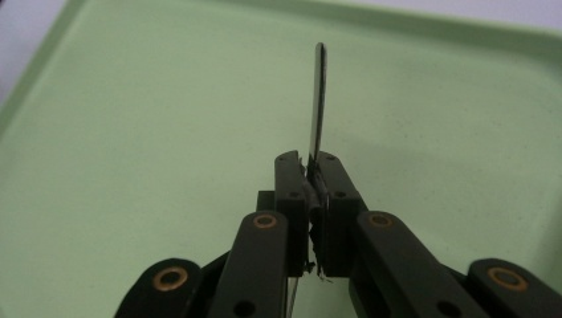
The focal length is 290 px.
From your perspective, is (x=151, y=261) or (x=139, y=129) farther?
(x=139, y=129)

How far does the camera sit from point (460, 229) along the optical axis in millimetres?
107

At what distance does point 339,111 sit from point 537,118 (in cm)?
7.5

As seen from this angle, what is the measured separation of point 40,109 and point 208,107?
0.610ft

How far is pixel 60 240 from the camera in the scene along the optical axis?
0.641 feet

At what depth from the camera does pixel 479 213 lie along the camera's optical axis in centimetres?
10.6

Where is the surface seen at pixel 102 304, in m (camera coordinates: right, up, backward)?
(-0.103, -0.084, -0.165)

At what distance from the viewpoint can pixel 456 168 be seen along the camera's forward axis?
11.2 cm

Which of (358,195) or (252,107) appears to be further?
(252,107)

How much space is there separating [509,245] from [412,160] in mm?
43

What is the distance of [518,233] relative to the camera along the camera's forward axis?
10.0 cm

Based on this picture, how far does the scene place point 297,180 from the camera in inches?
3.49

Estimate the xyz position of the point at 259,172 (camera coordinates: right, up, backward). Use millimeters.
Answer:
(-11, -7, -147)

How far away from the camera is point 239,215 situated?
14.5cm

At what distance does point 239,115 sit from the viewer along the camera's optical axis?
0.533 feet

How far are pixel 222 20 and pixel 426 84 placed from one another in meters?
0.133

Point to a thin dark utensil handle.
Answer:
[320, 100]

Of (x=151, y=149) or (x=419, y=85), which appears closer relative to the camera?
(x=419, y=85)
